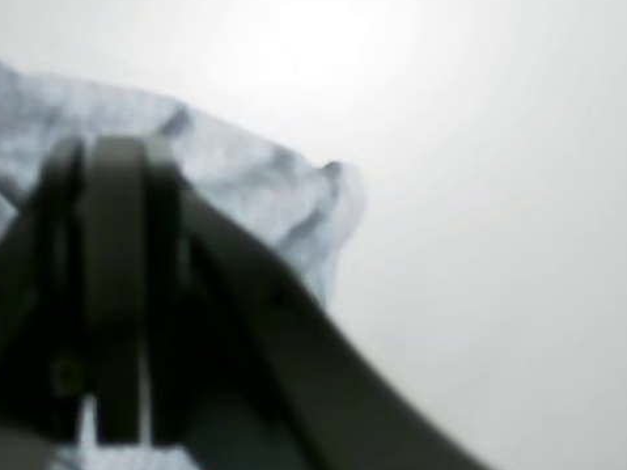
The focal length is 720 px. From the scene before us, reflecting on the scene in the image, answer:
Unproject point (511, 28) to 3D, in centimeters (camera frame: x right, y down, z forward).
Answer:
(6.3, -7.0, 26.6)

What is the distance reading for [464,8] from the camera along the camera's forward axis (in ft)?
0.81

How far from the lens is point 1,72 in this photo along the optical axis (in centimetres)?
15.1

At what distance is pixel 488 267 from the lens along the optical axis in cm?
28.2

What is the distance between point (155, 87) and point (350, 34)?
6.7cm

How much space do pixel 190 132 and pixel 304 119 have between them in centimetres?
4.0

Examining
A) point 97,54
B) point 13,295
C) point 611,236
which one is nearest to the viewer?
point 13,295

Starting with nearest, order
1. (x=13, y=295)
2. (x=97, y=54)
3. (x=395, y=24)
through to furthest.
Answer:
1. (x=13, y=295)
2. (x=97, y=54)
3. (x=395, y=24)

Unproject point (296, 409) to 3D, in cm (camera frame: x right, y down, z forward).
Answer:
(-0.2, 1.7, 7.0)

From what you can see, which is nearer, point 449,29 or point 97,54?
point 97,54

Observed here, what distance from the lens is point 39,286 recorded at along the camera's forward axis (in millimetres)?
84

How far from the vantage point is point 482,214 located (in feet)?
0.90

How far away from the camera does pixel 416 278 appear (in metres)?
0.26

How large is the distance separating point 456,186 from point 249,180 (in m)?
0.09

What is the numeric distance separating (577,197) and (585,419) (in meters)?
0.10

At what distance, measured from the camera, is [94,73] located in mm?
167

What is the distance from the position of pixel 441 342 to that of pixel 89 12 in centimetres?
17.2

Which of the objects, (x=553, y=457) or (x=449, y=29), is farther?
(x=553, y=457)

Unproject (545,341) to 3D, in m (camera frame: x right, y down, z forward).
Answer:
(0.088, 0.042, 0.315)

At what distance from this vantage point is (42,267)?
0.09 m

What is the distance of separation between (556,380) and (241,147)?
0.626 ft

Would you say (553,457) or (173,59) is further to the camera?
(553,457)

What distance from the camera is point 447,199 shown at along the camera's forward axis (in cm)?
26.0
